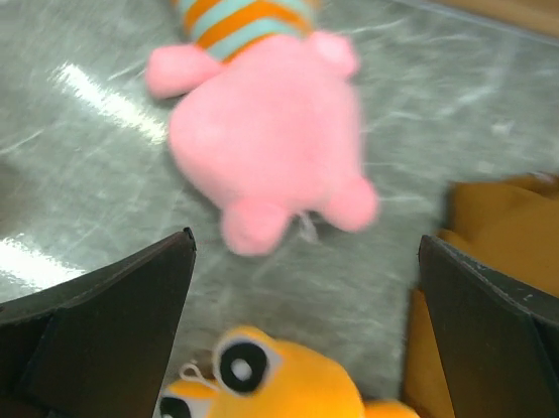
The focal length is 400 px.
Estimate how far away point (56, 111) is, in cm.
23.4
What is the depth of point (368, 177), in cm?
31.9
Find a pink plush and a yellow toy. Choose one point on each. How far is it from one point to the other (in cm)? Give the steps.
Pink plush: pixel (265, 132), depth ≈ 20.1 cm
Yellow toy: pixel (274, 387), depth ≈ 21.7 cm
Offset across the image ≈ 13.8 cm
Depth offset = 21.7 - 20.1 = 1.6 cm
Total distance = sqrt(offset across the image^2 + depth offset^2) = sqrt(13.8^2 + 1.6^2) = 13.9 cm
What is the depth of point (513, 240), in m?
0.301
